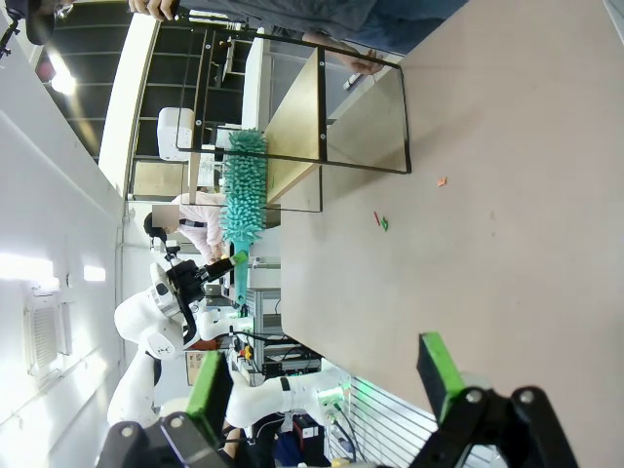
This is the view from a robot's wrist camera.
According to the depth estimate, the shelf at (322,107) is 0.50 meters from the camera.
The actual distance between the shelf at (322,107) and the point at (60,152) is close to 3.34 meters.
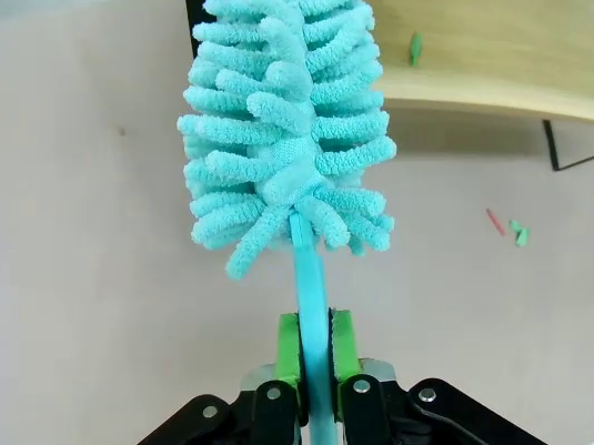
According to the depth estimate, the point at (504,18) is 0.25 meters from the camera.
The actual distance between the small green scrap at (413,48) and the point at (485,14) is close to 0.08 meters.
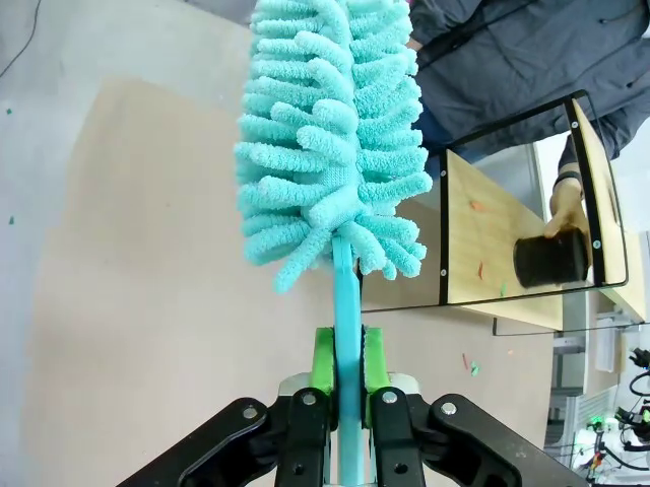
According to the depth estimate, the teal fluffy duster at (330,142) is 0.12 meters from the camera.
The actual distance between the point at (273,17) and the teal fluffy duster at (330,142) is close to 0.06 meters.
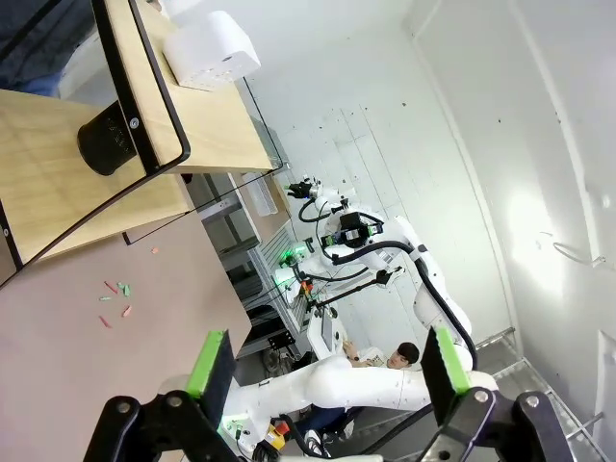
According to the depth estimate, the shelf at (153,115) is 0.21 meters from the camera.
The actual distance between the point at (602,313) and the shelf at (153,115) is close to 2.81 meters.
